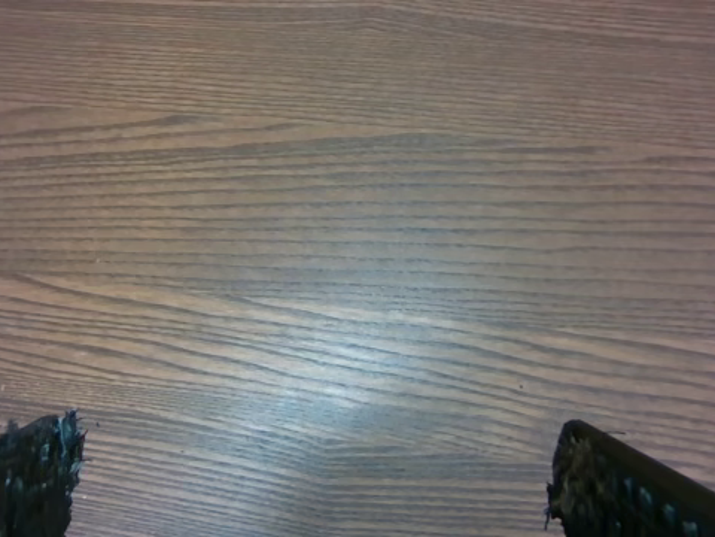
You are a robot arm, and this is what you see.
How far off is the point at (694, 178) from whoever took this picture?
Around 31.1 cm
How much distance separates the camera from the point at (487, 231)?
Around 29.6 cm
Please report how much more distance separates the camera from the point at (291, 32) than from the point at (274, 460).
Around 8.5 cm
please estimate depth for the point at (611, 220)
Around 30.1 cm
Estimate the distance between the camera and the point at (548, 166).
Around 31.0 cm
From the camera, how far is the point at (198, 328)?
Around 27.4 cm
